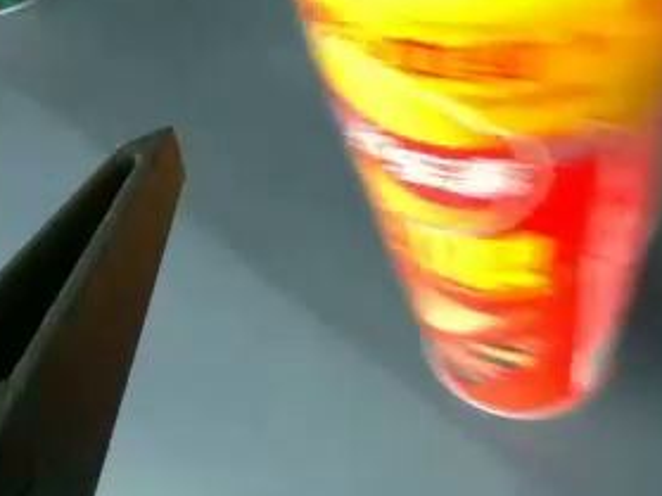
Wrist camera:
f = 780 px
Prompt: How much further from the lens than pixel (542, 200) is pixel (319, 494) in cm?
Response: 13.6 cm

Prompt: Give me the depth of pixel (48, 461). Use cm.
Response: 8.7 cm

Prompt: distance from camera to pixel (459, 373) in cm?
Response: 25.1 cm

